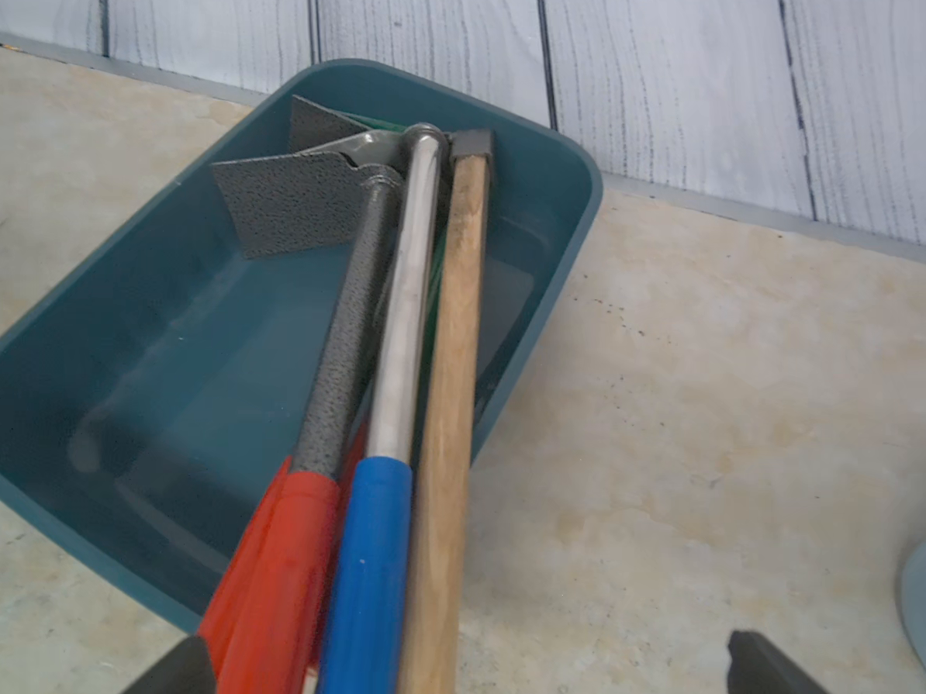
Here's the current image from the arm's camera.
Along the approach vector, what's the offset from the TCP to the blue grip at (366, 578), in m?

0.074 meters

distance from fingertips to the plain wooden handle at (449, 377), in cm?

16.9 centimeters

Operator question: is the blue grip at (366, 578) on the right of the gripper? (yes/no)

No

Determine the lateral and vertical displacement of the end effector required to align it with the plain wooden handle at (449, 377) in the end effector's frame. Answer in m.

Left by 0.015 meters and down by 0.041 meters

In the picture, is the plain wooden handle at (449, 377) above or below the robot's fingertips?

Above

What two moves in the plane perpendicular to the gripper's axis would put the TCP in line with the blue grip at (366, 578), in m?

Left by 0.041 meters and down by 0.069 meters

